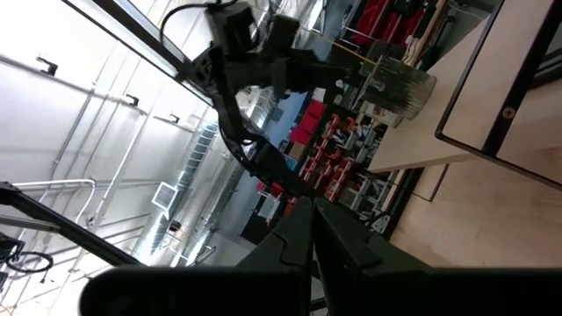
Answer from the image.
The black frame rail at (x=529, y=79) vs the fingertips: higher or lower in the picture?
higher
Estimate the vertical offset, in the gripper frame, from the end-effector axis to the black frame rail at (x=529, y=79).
3.9 cm up
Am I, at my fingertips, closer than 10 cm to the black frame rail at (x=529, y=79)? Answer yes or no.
no
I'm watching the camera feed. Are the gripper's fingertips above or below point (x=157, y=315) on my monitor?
above
